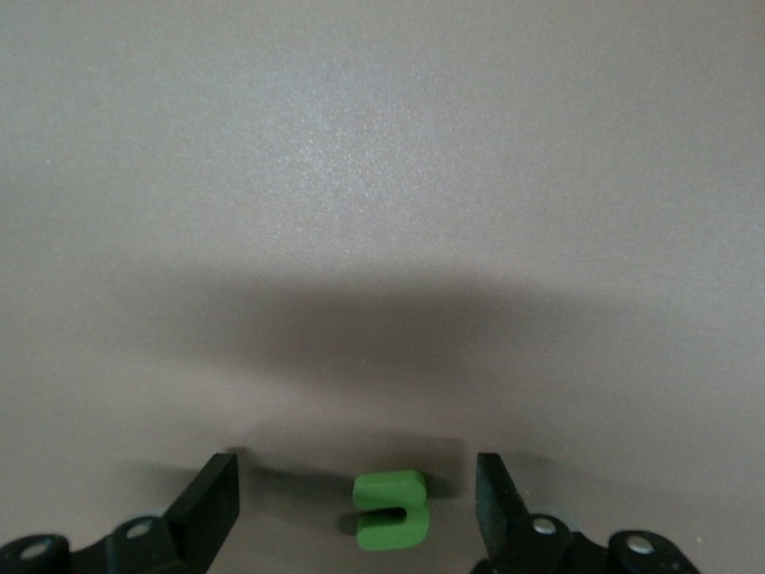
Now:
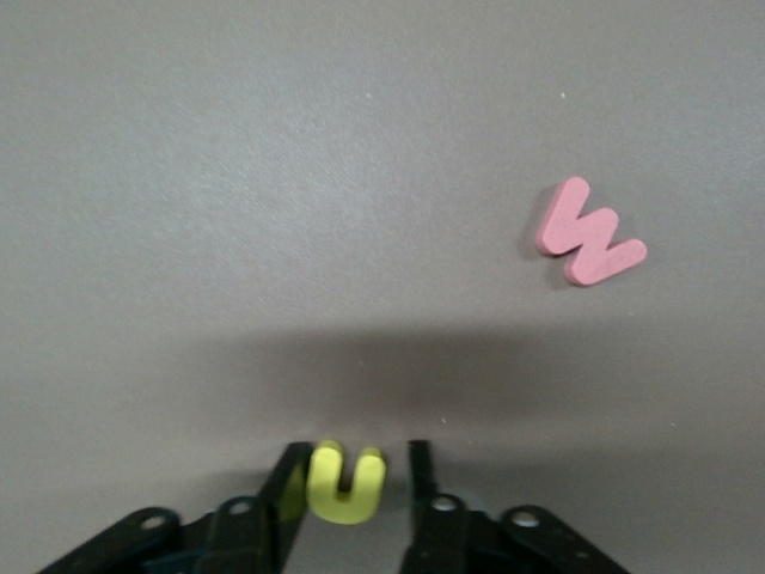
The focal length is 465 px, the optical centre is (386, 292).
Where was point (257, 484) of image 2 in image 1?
on the gripper
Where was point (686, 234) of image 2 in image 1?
out of view
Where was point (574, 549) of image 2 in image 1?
on the gripper
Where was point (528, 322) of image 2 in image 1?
out of view
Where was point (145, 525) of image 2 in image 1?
on the gripper
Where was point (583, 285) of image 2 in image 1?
out of view
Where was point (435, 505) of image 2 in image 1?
on the gripper
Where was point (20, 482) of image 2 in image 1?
out of view
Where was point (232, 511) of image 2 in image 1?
on the gripper
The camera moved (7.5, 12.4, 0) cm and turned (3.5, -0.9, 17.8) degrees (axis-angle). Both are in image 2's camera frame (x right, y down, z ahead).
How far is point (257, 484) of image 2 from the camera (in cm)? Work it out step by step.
Match in image 1: it moves with the camera, so can't triangulate
Depth ≈ 15.6 cm
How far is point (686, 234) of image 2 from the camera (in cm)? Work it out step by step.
Match in image 1: out of view, so can't triangulate
Depth ≈ 15.7 cm
